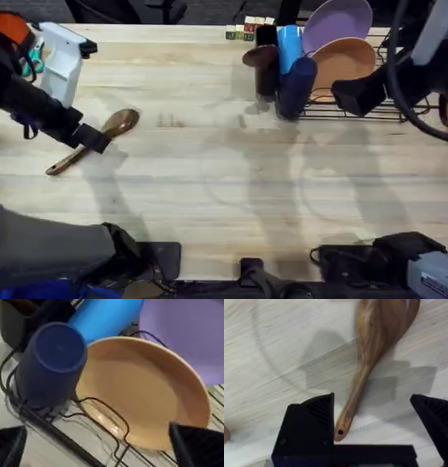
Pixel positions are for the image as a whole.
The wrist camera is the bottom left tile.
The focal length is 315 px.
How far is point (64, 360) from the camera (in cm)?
29.1
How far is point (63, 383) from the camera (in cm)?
30.3
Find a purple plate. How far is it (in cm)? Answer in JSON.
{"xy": [206, 312], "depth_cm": 42.8}
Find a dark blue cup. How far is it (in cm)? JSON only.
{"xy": [51, 361], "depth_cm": 28.6}
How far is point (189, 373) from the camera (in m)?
0.323
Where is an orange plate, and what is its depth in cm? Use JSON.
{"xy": [146, 389], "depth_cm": 38.6}
